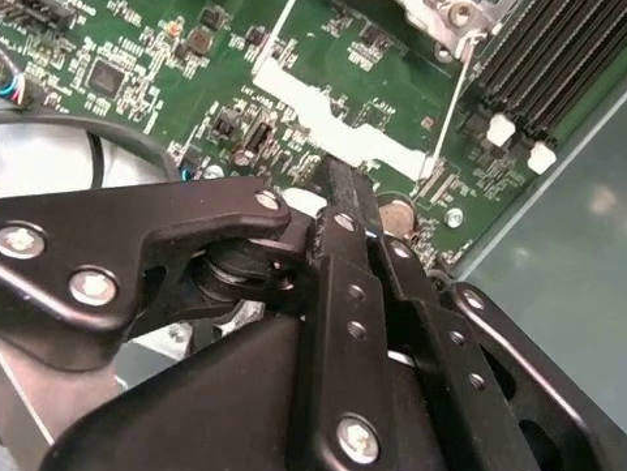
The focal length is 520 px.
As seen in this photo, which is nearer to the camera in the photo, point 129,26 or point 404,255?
point 404,255

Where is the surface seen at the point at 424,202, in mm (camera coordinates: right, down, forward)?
(46, -14, 218)

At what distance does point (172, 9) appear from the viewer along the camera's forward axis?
0.18 metres

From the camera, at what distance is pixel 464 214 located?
22.1 cm

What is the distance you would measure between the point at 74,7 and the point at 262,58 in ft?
0.22

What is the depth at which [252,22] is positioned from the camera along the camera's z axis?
0.18 metres

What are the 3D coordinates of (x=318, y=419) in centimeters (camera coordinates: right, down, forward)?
(0.1, 2.2, 6.3)

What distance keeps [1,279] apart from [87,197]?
0.02m

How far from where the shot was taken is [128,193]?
0.298ft

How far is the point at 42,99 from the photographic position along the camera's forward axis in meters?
0.19

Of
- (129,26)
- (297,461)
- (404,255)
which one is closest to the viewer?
(297,461)

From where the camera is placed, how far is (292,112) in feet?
0.64

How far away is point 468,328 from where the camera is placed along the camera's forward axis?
10.2 cm

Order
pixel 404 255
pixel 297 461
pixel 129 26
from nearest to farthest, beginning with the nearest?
pixel 297 461 → pixel 404 255 → pixel 129 26

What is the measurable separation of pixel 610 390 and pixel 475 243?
95 millimetres

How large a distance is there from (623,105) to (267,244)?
157 millimetres

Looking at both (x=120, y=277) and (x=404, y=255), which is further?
(x=404, y=255)

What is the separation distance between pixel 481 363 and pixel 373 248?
0.149 feet

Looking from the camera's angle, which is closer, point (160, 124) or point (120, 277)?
point (120, 277)

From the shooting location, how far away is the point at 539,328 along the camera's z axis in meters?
0.18

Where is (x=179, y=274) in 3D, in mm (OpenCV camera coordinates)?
(-26, 8, 100)

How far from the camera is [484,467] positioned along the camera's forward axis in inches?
2.74
